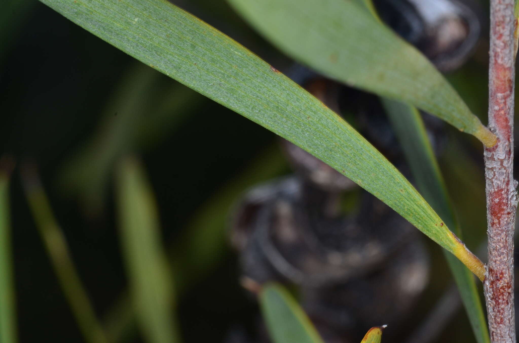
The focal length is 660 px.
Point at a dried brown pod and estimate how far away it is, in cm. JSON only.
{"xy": [313, 234], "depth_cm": 8.0}
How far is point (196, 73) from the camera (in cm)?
5.3
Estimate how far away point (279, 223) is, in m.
0.084
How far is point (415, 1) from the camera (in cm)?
7.0
